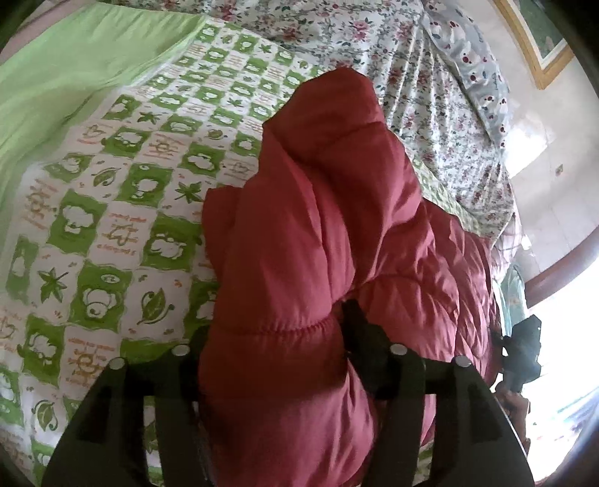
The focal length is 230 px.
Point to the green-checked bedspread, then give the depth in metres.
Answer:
(112,195), 0.140 metres

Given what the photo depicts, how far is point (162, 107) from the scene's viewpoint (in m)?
0.205

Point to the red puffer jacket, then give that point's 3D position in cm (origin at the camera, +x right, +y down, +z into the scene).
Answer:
(318, 240), at (1.3, -0.2, 9.7)

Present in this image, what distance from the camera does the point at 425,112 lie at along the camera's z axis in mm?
455

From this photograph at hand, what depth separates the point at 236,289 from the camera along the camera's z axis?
85mm

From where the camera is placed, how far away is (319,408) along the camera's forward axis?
70mm

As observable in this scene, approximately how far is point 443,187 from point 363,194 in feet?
2.453

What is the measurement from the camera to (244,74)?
329 millimetres

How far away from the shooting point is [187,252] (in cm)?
16.3

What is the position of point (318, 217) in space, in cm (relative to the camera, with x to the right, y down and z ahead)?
(1.3, -1.3, 10.3)

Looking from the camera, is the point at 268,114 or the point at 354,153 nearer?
the point at 354,153

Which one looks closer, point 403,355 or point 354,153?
point 403,355

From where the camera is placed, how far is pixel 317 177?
117mm

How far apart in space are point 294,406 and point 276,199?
83 millimetres

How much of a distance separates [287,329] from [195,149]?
204 mm

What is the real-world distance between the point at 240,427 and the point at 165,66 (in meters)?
0.432

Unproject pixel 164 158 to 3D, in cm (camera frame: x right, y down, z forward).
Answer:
(-11.5, -8.0, 18.2)

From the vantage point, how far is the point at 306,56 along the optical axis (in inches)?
14.36

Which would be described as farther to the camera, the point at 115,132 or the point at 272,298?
the point at 115,132
